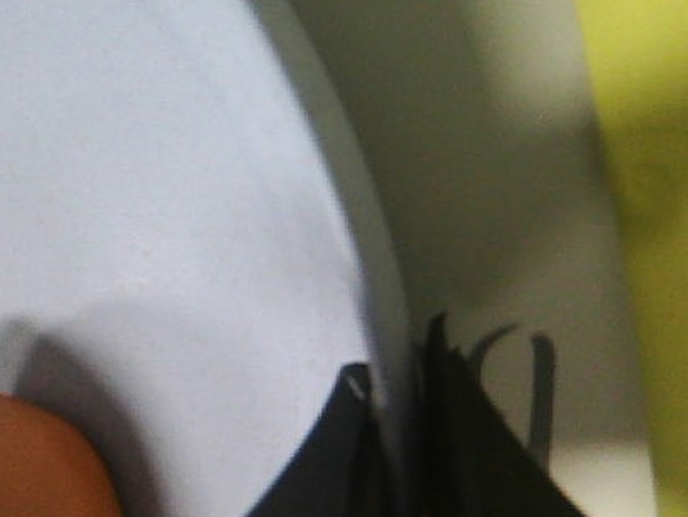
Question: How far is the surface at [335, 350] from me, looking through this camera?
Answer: The depth is 13.6 cm.

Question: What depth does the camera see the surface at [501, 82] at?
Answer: It's about 12.6 cm away.

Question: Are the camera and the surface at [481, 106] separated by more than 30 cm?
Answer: no

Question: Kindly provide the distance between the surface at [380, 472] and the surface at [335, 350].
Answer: roughly 4.9 cm

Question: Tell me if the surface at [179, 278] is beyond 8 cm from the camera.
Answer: yes

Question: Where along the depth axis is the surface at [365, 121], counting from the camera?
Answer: It's 14.2 cm away.

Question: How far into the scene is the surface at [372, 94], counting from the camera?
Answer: Close to 14.0 cm.

